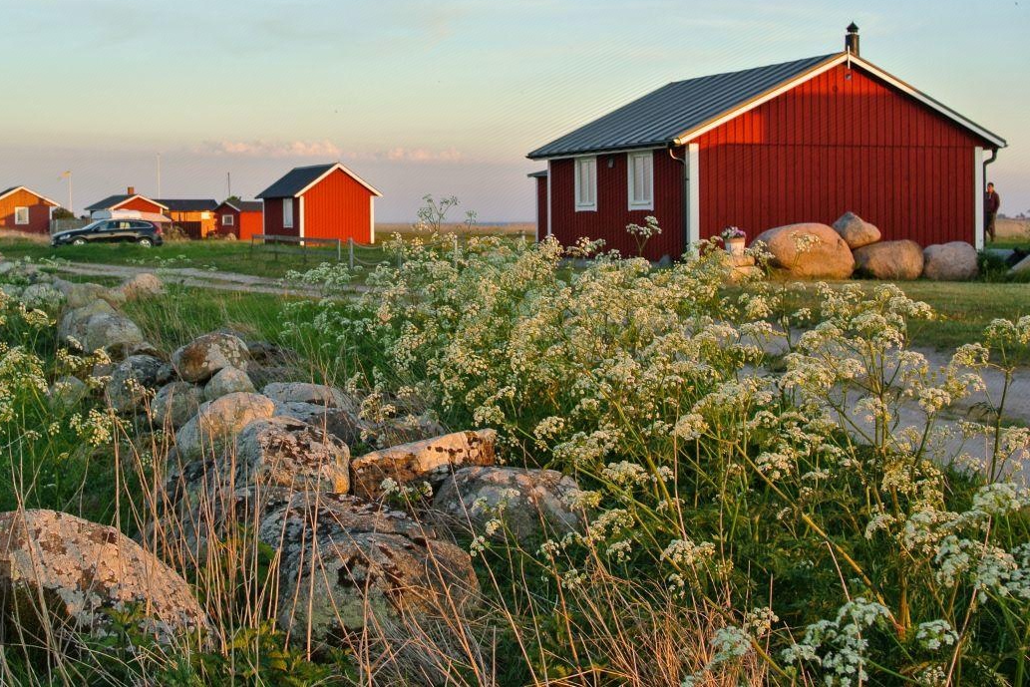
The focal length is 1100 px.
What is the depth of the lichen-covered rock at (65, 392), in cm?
791.0
